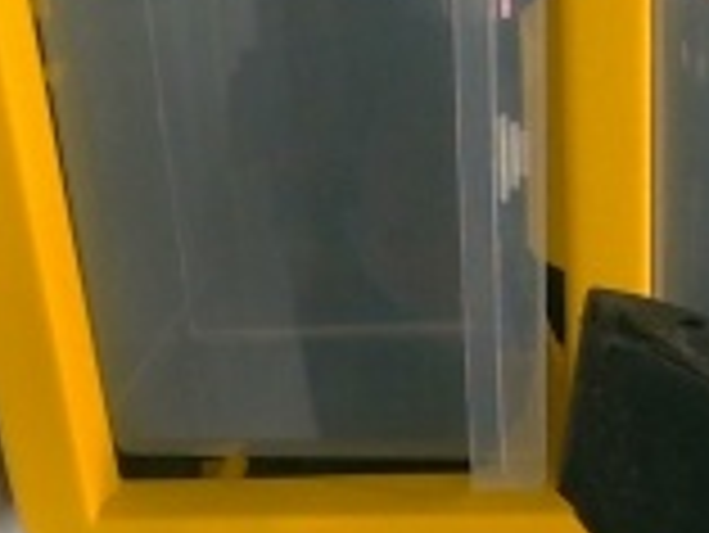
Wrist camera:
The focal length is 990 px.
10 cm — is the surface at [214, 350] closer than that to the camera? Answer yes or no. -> No
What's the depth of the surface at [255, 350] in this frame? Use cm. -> About 17 cm
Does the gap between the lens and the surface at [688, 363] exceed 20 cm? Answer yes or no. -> No
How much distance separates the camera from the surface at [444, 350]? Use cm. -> About 17 cm
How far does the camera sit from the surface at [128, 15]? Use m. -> About 0.16 m
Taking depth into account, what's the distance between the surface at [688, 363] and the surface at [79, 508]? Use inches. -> About 5 in
